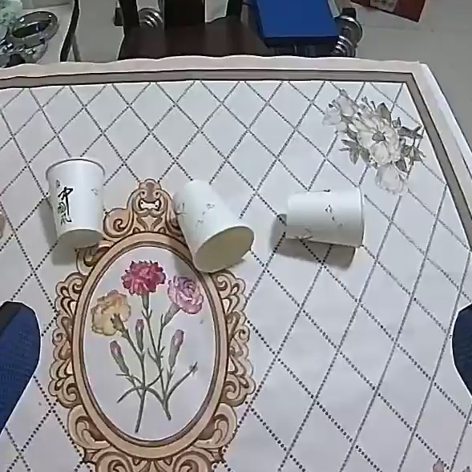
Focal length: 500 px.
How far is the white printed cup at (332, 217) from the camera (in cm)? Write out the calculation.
True size ≈ 8.8 cm
Opposite edges: (285, 217), (363, 217)
Apparent size = 363 - 285 = 78 px
Depth = focal length · true size / apparent size = 500 · 8.8 / 78 = 56.4 cm
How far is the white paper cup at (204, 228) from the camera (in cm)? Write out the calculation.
True size ≈ 10.0 cm
Opposite edges: (175, 196), (236, 262)
Apparent size = √((236 - 175)² + (262 - 196)²) = 90 px
Depth = focal length · true size / apparent size = 500 · 10.0 / 90 = 55.6 cm
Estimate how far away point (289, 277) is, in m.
0.558
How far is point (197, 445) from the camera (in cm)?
43.1
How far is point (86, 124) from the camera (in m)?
0.680
